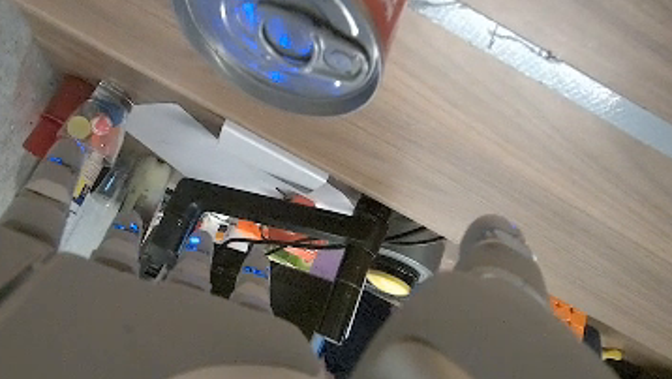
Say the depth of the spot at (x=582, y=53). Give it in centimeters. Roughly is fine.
approximately 23 cm
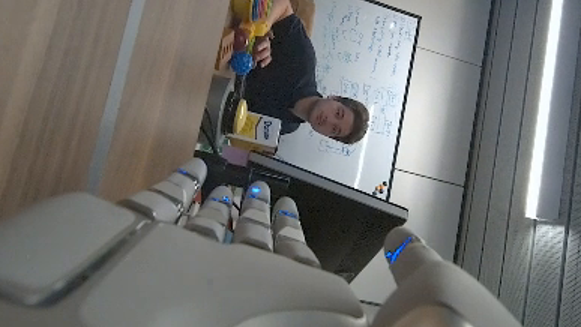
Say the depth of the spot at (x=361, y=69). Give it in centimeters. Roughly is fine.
approximately 203 cm
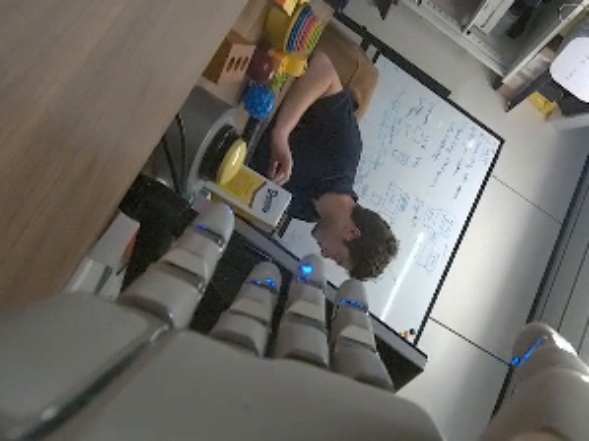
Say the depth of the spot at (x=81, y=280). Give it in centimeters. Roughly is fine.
approximately 48 cm
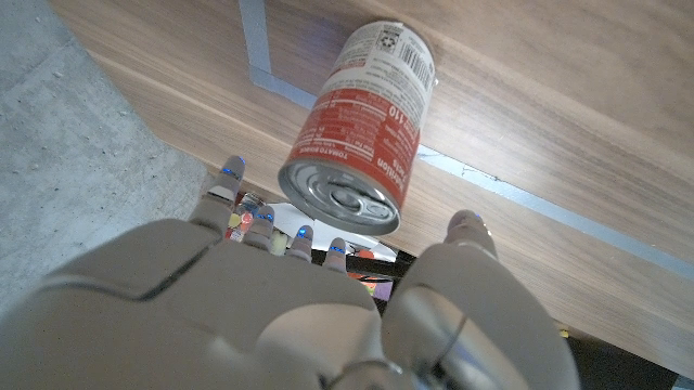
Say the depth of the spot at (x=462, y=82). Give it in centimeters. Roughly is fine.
approximately 16 cm
